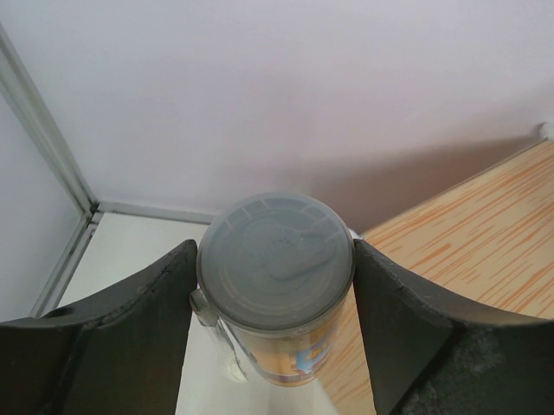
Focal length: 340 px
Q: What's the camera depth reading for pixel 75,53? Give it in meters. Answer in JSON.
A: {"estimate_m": 0.455}
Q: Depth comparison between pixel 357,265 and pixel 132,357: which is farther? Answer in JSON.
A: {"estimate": "pixel 357,265"}
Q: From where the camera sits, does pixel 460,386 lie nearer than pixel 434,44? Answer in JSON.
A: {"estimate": true}
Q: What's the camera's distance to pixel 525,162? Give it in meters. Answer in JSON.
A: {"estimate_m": 0.442}
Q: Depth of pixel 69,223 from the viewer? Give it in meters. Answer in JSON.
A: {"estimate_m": 0.671}
